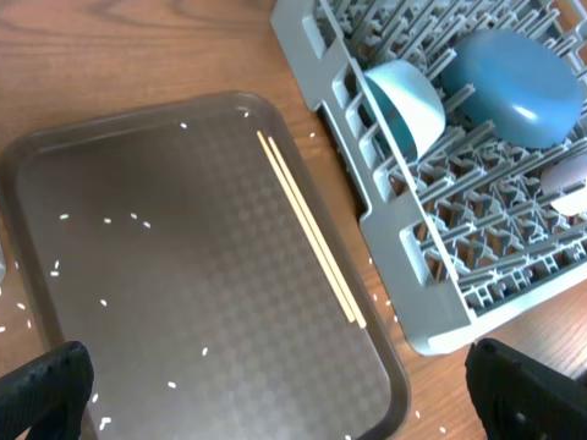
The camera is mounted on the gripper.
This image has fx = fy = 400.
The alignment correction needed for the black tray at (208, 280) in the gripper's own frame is 0.072 meters left and 0.155 meters down.
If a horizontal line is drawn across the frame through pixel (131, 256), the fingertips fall below it.
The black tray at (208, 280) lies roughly 0.309 meters from the fingertips.
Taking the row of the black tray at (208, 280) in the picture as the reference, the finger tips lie below it.
